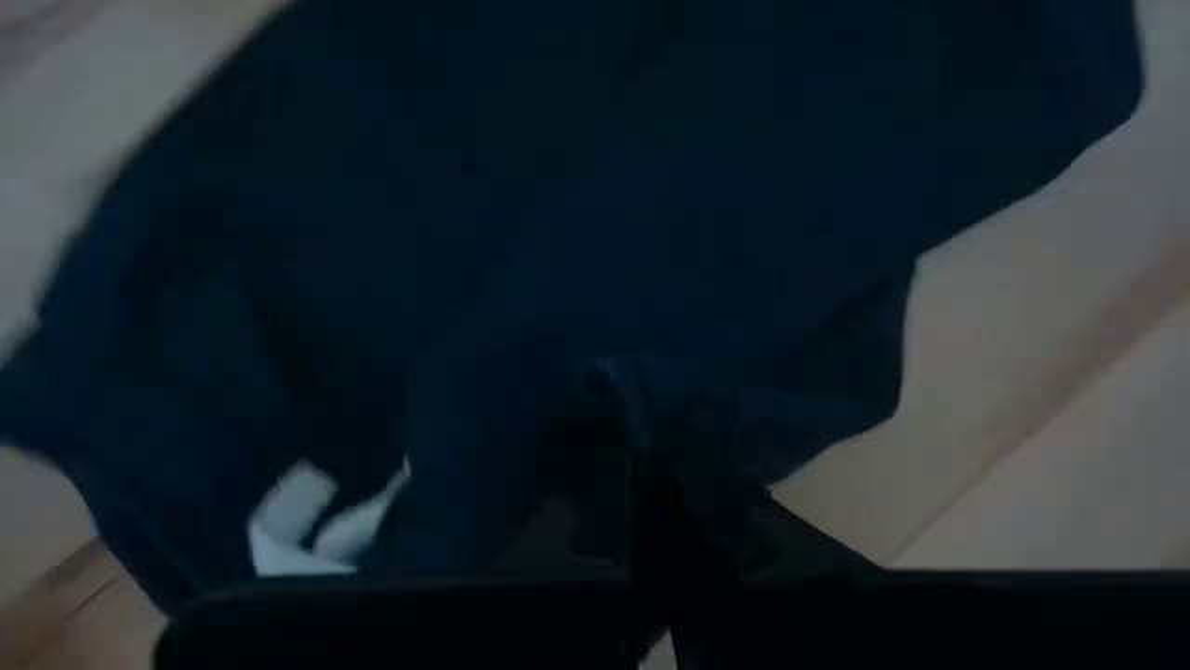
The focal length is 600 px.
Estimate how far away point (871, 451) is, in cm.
16.9
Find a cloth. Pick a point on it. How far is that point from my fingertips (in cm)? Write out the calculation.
Where the fingertips would meet: at (655, 446), depth: about 11.0 cm
Cloth: at (502, 226), depth: about 17.4 cm
Forward = object depth - fingertip depth = 17.4 - 11.0 = 6.4 cm
Right of the fingertips: about -3.8 cm
Down from the fingertips: about -5.2 cm
Total distance = sqrt(forward^2 + right^2 + down^2) = sqrt(6.4^2 + (-3.8)^2 + (-5.2)^2) = 9.1 cm
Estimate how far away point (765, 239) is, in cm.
17.0
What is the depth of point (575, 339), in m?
0.16
